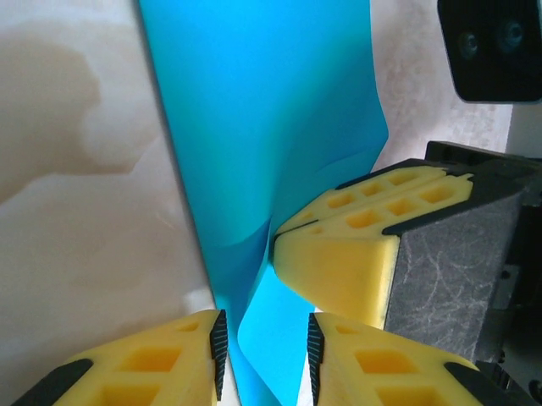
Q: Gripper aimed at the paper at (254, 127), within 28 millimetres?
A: nope
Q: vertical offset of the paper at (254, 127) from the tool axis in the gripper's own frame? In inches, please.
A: 2.0 inches up
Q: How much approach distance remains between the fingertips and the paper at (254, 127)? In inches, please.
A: around 1.1 inches
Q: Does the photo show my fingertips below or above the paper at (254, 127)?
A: below
